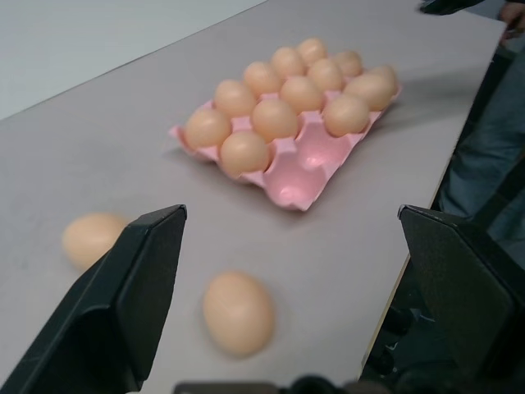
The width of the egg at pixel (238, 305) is 3.7 cm.
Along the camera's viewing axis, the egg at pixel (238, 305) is 16.4 cm out.
